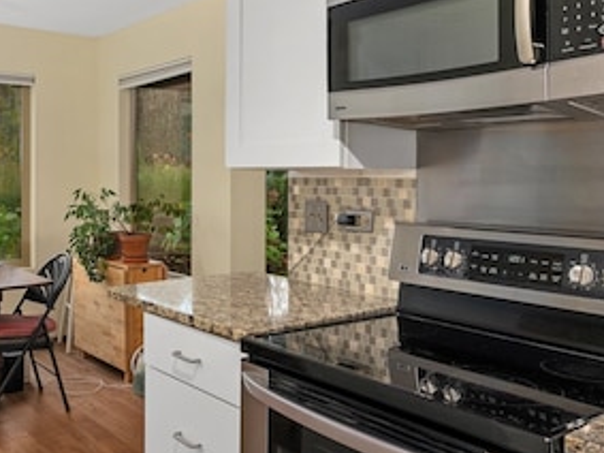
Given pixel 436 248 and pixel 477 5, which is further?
pixel 436 248

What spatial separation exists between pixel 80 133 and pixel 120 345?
5.75ft

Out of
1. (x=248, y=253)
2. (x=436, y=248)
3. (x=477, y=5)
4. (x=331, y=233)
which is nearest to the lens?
(x=477, y=5)

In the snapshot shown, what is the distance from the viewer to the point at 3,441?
3112 millimetres

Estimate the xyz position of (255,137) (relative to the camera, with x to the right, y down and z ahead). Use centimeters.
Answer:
(-15, -27, 203)

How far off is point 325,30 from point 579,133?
2.21 ft

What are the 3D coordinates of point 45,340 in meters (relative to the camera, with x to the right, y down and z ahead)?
(-1.36, 0.60, 3.47)

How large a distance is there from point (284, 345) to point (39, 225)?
12.2ft

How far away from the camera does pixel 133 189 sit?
4.87 metres

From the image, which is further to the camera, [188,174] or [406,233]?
[188,174]

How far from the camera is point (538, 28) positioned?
128 cm

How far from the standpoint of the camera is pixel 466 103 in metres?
1.43

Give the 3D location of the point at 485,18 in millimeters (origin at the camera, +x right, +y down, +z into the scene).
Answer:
(368, -426, 1380)

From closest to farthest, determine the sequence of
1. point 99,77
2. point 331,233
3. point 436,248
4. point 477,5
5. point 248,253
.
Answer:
point 477,5, point 436,248, point 331,233, point 248,253, point 99,77

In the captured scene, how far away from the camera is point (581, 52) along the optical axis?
4.07 ft

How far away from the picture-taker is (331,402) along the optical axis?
1382 mm

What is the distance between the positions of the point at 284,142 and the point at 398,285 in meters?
0.53

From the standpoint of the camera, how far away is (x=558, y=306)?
1.57 metres

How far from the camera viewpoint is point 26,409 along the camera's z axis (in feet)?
11.6

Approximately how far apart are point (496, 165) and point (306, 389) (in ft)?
2.55

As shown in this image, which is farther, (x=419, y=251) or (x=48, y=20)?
(x=48, y=20)

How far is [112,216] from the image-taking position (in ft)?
14.8

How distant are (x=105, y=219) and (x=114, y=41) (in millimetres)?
1388
